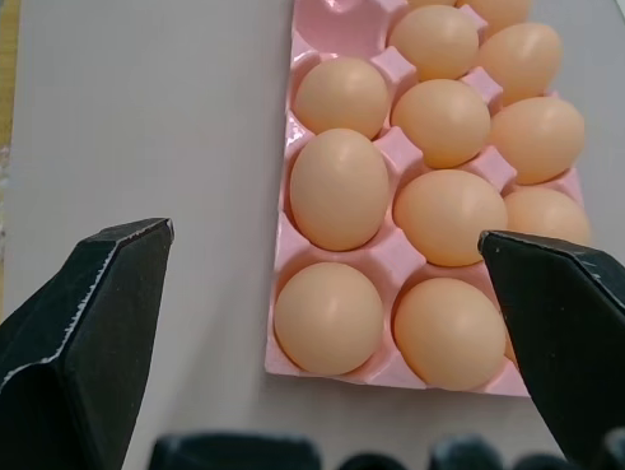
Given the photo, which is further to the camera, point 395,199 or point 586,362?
point 395,199

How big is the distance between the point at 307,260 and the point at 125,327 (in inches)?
4.57

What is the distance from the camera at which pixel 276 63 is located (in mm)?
254

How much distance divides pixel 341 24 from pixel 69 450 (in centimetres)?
23.8

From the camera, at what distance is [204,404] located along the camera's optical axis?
184 millimetres

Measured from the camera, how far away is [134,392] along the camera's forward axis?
80mm

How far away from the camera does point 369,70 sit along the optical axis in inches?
8.07

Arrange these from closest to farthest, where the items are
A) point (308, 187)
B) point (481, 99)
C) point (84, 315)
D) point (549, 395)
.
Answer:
point (84, 315), point (549, 395), point (308, 187), point (481, 99)

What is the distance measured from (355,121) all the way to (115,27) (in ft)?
0.44

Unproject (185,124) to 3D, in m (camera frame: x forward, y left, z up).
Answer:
(0.227, 0.059, 0.051)

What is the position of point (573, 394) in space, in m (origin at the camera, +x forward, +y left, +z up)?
(0.078, -0.039, -0.024)

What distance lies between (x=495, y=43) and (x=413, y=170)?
3.66 inches

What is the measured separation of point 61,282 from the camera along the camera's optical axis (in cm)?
6.6

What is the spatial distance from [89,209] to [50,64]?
3.04 inches

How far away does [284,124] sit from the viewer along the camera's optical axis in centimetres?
24.2

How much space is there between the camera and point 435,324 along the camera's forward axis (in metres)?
0.18

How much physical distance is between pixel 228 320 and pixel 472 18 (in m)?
0.20

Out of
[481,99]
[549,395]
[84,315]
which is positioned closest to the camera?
[84,315]

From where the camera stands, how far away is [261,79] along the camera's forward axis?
248 millimetres

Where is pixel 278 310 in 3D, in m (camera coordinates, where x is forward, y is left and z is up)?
(0.175, 0.012, -0.026)

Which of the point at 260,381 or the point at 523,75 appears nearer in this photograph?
the point at 260,381

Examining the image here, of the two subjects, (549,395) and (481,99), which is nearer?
(549,395)

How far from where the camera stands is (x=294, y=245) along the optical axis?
0.18 metres
